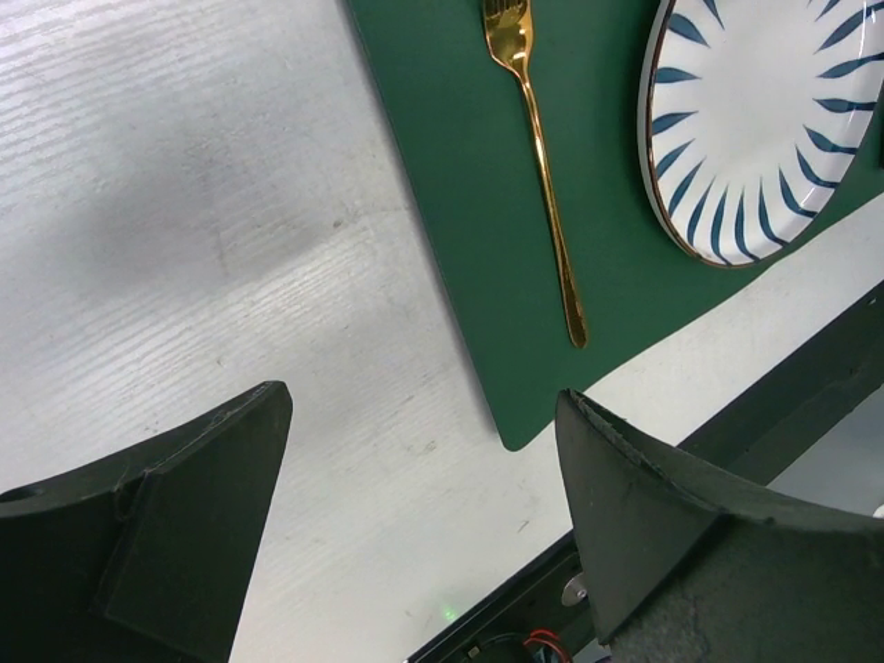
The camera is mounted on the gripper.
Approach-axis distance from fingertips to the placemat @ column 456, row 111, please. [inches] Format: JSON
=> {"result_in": 5.4}
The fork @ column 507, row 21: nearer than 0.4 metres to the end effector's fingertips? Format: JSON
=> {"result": true}
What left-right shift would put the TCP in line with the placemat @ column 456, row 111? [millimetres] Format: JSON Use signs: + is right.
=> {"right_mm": 10}
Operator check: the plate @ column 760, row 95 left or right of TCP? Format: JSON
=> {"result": "right"}
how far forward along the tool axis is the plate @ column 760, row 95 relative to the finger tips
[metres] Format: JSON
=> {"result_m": 0.221}
